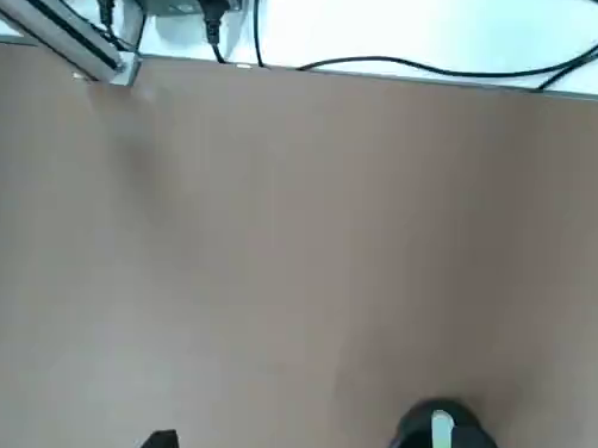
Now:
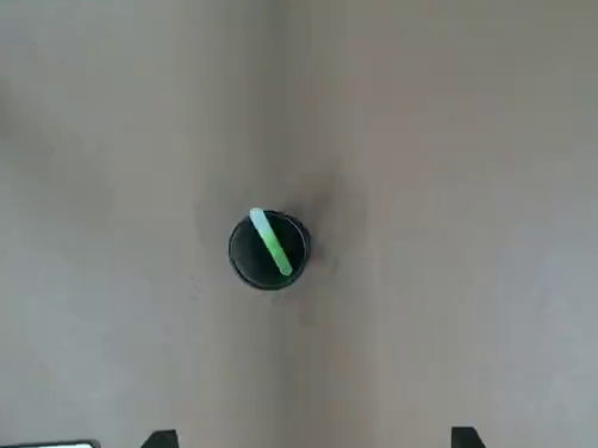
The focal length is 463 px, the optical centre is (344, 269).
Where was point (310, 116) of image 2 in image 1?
[526, 280]
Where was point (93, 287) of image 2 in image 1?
[180, 415]
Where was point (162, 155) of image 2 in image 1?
[317, 278]
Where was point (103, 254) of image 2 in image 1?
[206, 377]
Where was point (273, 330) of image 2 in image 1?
out of view
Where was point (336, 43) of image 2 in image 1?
[585, 196]
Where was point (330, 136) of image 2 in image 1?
[548, 314]
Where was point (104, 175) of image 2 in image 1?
[239, 282]
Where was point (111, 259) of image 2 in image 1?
[213, 386]
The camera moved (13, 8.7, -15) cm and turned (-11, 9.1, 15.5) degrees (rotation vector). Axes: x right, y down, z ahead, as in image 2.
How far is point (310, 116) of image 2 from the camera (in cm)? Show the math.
Match in image 1: (526, 280)
Lens distortion: small
Corrected for the turn = (526, 280) rotated by (11, -9.1, -15.5) degrees = (434, 154)
Disparity in x = 434 - 310 = 124 px
Pixels from centre = 434 - 344 = 90 px
Depth = (focal length * move right - pixels from centre * move ahead) / disparity = (463 * 13 - 90 * (-15)) / 124 = (6019 - (-1350)) / 124 = 7369 / 124 = 59.4 cm
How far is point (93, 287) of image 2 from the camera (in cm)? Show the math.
Match in image 1: (180, 415)
Lens distortion: small
Corrected for the turn = (180, 415) rotated by (11, -9.1, -15.5) degrees = (138, 377)
Disparity in y = 377 - 287 = 90 px
Pixels from centre = 377 - 269 = 108 px
Depth = (focal length * move down - pixels from centre * move ahead) / disparity = (463 * 8.7 - 108 * (-15)) / 90 = (4028.1 - (-1620)) / 90 = 5648.1 / 90 = 62.8 cm
